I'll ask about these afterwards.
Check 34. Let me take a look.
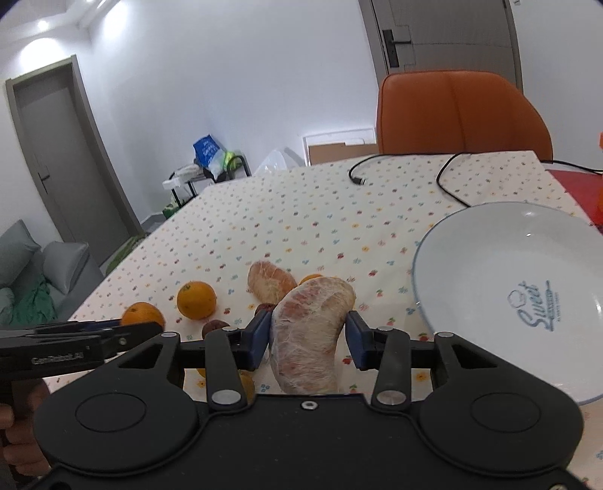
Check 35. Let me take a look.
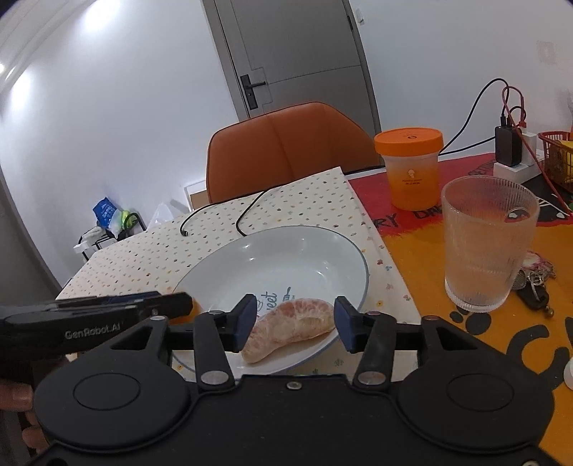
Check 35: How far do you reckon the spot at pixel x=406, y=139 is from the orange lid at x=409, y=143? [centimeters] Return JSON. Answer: {"estimate_cm": 1.7}
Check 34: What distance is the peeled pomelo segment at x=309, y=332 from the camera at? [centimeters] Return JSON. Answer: {"estimate_cm": 11.4}
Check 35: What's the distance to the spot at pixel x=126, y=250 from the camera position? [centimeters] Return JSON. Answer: {"estimate_cm": 53.6}
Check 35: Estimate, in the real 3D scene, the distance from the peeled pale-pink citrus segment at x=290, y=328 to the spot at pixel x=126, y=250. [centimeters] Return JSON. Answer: {"estimate_cm": 50.4}
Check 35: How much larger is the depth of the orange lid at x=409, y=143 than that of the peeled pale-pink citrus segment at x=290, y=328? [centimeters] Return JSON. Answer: {"estimate_cm": 8.8}
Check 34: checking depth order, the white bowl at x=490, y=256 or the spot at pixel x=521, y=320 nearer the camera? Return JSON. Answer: {"estimate": "spot at pixel x=521, y=320"}
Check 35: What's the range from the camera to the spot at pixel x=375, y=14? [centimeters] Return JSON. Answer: {"estimate_cm": 97.1}
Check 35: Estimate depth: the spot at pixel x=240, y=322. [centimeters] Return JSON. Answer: {"estimate_cm": 10.1}
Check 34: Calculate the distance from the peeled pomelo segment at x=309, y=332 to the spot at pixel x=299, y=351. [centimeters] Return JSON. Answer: {"estimate_cm": 0.9}
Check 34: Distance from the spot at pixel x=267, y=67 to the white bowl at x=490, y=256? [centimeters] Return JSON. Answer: {"estimate_cm": 174.9}
